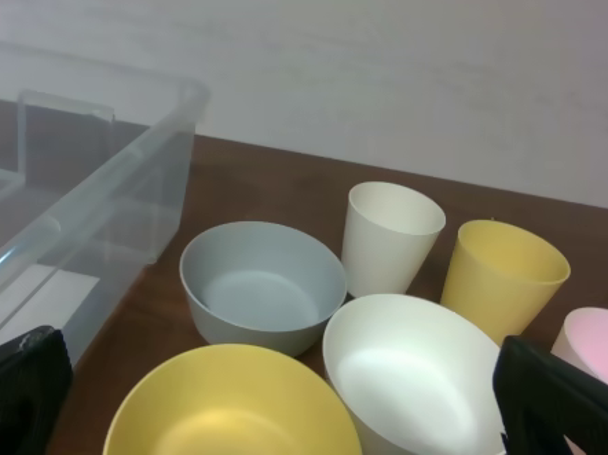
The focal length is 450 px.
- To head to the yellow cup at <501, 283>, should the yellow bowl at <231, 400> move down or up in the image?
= up
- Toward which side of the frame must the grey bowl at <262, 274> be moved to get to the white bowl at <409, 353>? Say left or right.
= right
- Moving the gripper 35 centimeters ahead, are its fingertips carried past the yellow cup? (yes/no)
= yes
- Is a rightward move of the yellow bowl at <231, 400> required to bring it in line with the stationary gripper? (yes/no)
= yes
